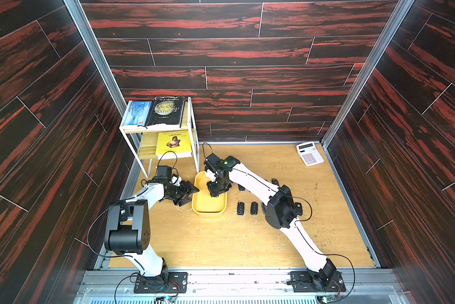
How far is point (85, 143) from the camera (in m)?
0.773
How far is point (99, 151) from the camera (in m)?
0.861
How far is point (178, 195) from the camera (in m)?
0.827
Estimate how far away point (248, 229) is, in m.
0.892
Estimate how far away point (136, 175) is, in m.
1.112
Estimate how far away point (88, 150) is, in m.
0.808
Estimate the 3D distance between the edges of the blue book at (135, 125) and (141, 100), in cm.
15.4
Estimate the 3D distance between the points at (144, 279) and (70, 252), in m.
0.302
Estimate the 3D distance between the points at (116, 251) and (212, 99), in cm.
78.4
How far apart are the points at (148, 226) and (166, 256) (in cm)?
38.9
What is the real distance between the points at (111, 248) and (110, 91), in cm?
78.6
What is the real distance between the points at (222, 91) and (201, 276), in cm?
84.4
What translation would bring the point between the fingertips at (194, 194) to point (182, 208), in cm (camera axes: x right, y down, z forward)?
-6.3, 7.1, 1.9
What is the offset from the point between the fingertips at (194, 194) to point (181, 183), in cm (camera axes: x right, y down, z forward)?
-5.0, -6.3, -7.0
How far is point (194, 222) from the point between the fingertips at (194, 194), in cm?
12.9
